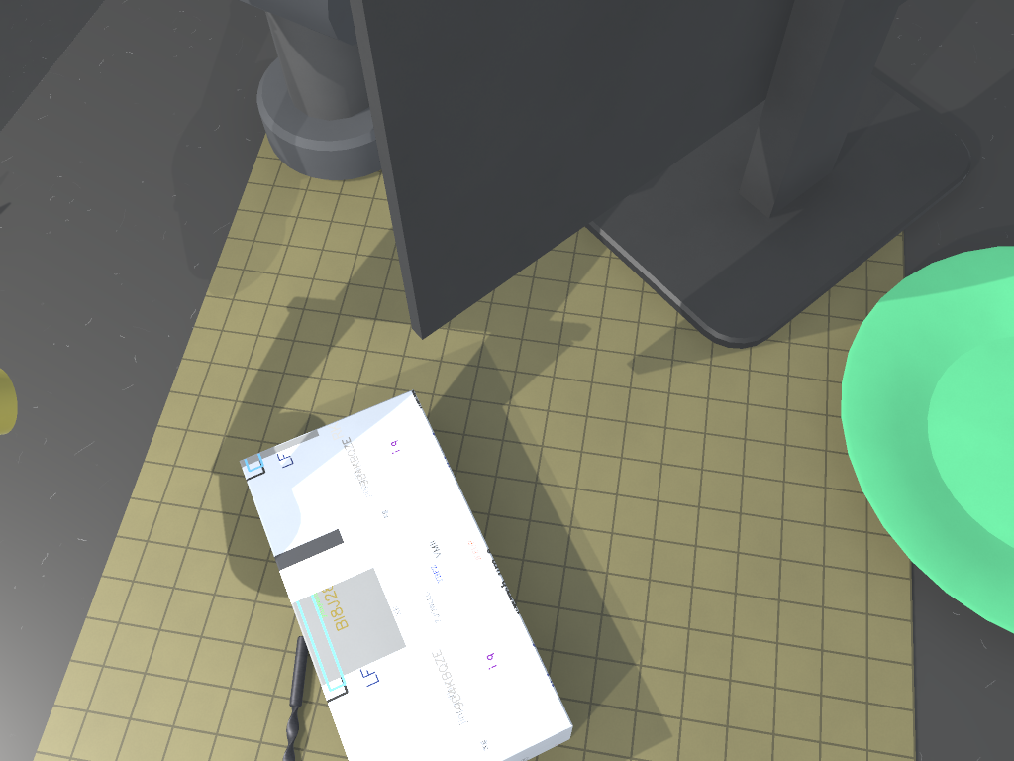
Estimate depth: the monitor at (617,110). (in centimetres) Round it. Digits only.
44

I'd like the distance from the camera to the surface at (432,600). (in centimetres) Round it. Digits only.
46

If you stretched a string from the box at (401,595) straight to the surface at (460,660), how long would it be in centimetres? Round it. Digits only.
4

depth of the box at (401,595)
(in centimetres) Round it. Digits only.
46

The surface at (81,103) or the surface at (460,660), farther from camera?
surface at (81,103)

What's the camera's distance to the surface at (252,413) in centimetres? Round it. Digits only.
55

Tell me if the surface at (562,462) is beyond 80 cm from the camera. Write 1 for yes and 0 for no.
0

